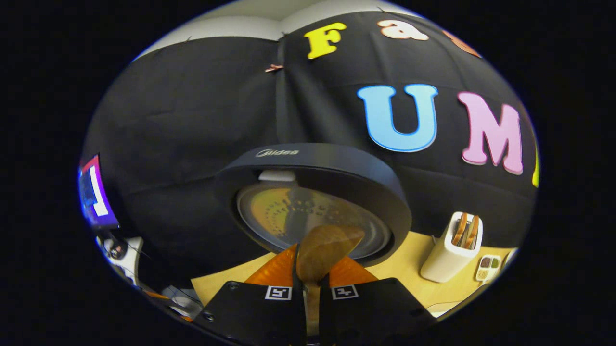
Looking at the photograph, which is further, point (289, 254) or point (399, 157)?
point (399, 157)

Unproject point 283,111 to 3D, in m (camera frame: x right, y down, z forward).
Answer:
(-0.148, -0.426, 0.803)

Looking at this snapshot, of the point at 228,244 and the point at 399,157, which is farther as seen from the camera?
the point at 228,244

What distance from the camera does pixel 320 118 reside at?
663 millimetres

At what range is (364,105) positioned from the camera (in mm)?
532

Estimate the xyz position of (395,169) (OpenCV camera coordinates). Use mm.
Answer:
(356, -32, 566)

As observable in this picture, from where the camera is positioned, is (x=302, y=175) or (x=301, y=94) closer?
(x=302, y=175)

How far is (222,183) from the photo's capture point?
15.3cm

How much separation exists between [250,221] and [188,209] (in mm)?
802

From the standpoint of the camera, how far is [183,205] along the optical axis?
679 millimetres

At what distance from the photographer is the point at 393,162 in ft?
1.84

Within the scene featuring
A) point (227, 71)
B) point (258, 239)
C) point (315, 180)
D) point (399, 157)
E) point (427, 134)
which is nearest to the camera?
point (315, 180)

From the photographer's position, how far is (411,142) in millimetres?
489

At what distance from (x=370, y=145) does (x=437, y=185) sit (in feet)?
1.13

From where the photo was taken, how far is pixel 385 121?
1.691ft

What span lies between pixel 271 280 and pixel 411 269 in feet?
1.61

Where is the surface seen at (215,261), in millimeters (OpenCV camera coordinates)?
(-683, 706, 809)

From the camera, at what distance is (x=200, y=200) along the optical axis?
0.79 metres

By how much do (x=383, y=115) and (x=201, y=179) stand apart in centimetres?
104.9

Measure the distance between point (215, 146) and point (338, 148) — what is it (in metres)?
0.97

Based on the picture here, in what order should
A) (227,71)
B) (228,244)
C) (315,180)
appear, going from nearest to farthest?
(315,180)
(227,71)
(228,244)

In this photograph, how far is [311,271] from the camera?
0.274 feet
